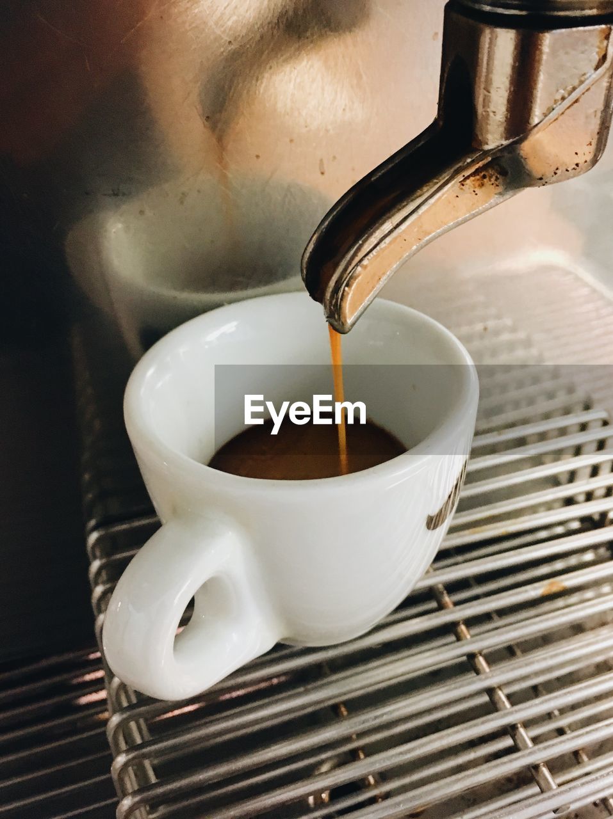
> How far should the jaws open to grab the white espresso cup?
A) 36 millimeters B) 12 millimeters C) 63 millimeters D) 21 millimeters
C)
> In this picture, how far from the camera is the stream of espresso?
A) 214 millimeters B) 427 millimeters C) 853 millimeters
A)
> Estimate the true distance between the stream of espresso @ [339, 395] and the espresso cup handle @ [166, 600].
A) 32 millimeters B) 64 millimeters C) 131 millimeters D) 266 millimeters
B)
